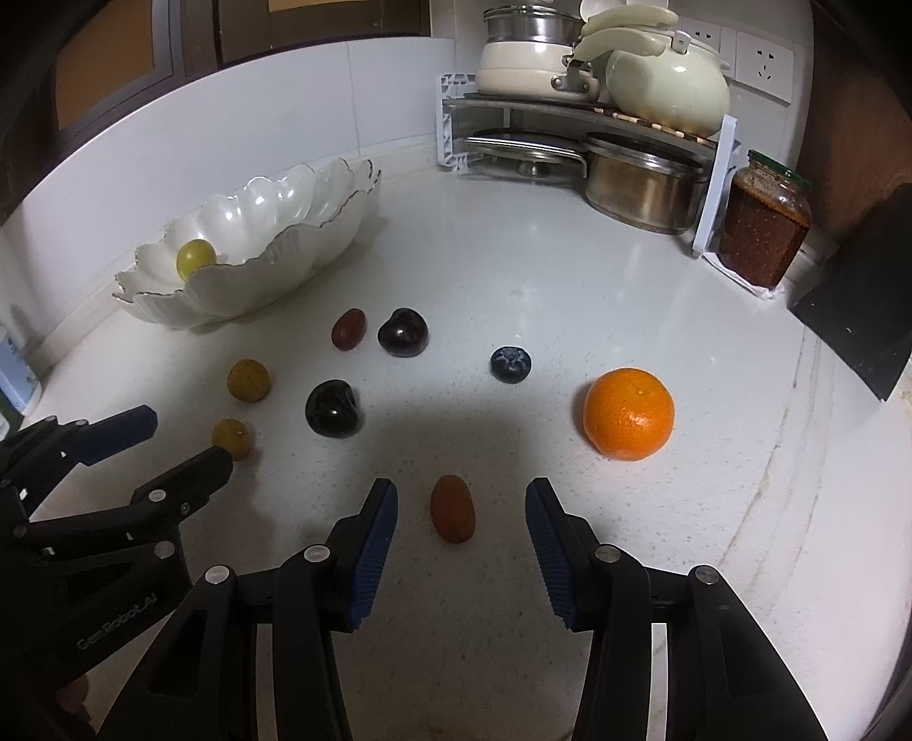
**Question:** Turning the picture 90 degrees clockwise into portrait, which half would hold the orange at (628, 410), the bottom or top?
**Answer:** Bottom

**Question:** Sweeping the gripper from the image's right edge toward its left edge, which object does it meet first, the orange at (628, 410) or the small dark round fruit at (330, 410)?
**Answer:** The orange

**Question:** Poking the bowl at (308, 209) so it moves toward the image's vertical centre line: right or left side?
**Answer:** Left

